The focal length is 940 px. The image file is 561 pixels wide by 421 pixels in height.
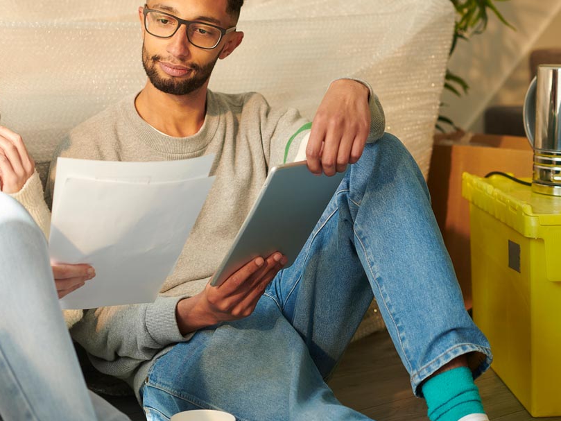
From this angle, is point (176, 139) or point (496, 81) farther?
point (496, 81)

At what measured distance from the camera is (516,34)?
10.4 feet

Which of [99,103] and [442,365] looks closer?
[442,365]

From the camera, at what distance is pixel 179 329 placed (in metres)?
1.26

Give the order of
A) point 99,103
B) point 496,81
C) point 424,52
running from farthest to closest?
point 496,81 → point 424,52 → point 99,103

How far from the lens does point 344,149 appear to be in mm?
1137

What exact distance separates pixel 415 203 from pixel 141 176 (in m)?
0.36

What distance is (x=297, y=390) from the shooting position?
1141 mm

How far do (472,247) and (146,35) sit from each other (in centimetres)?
75

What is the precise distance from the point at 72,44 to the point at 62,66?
0.04 metres

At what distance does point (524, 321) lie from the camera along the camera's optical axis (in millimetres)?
1466

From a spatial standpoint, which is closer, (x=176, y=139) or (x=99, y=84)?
(x=176, y=139)

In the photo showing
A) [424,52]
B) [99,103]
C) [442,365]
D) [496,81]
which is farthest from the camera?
[496,81]

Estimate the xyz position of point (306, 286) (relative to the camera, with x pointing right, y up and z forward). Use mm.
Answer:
(36, -104, 1282)

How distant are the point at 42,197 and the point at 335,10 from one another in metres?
0.95

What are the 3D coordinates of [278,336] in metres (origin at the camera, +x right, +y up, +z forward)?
(0.00, -0.17, 1.25)

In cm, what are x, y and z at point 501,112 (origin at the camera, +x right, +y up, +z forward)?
(71, 31, 302)

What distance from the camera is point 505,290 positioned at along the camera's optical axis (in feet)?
5.14

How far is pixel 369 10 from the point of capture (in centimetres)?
197

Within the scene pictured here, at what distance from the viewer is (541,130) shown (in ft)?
5.10

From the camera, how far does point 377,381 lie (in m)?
1.61

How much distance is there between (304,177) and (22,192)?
38 centimetres

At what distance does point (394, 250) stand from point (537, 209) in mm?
354
